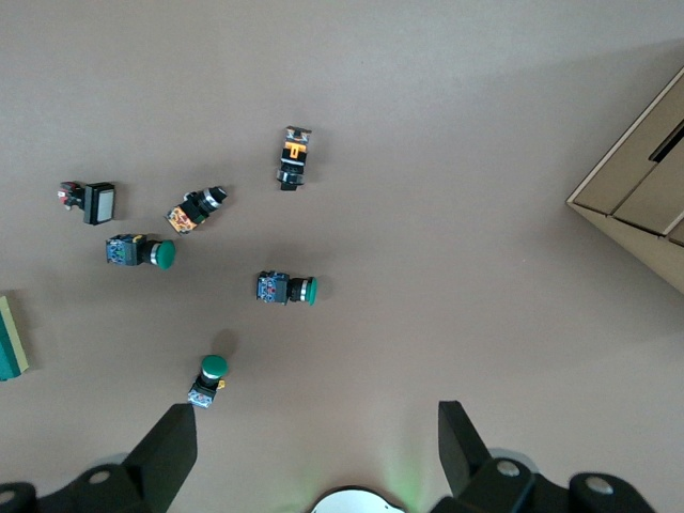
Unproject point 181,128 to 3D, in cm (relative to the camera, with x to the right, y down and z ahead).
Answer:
(-20.3, -16.1, 51.1)

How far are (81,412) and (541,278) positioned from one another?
733 millimetres

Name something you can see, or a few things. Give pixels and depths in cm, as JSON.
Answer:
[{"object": "switch", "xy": [12, 342], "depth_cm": 59.3}]

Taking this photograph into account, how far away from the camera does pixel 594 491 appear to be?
0.093 meters

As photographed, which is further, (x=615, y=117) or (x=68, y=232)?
(x=68, y=232)

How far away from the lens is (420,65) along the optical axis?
0.489 metres

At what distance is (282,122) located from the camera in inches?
20.04

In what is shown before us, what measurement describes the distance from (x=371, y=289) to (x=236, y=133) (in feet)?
0.893

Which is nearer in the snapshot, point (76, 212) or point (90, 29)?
point (90, 29)

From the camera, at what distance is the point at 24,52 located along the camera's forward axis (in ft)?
1.580

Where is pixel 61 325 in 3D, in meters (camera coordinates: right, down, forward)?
(-0.415, 0.099, 0.601)

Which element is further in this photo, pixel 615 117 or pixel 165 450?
pixel 615 117

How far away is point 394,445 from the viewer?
0.677 m

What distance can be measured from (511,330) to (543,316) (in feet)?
0.163

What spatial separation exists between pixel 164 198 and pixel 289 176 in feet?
0.572

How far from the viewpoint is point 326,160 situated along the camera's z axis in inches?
20.65

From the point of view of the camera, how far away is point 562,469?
2.281 feet

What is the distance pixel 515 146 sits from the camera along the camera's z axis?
1.705ft
